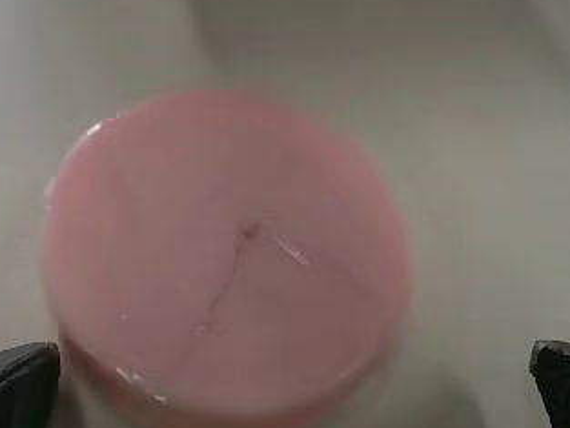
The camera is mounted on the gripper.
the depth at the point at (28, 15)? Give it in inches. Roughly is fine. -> about 5 in
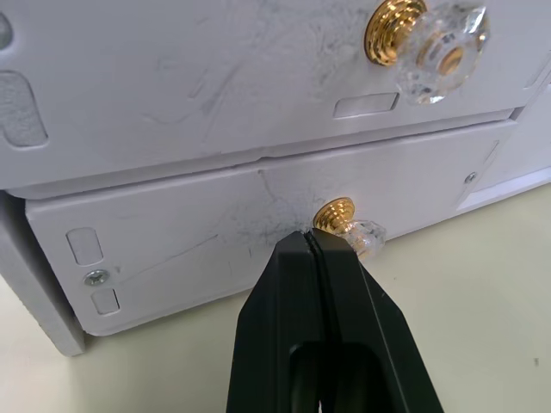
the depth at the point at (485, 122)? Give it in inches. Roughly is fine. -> about 4 in
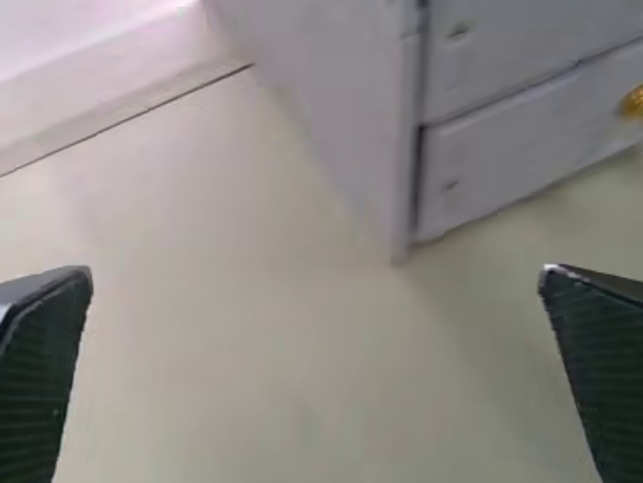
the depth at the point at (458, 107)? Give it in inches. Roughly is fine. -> about 7 in
